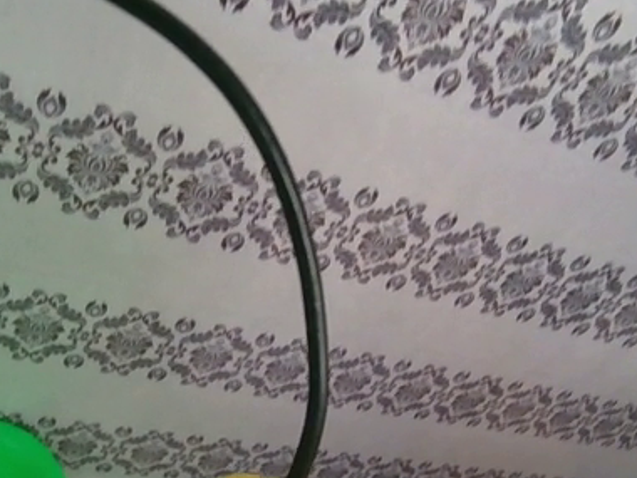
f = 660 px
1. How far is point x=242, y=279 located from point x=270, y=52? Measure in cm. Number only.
15.2
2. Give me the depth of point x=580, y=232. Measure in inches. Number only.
17.7
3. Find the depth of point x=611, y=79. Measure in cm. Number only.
36.8
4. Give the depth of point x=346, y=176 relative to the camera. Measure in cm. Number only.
37.4
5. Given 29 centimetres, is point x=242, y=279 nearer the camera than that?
no
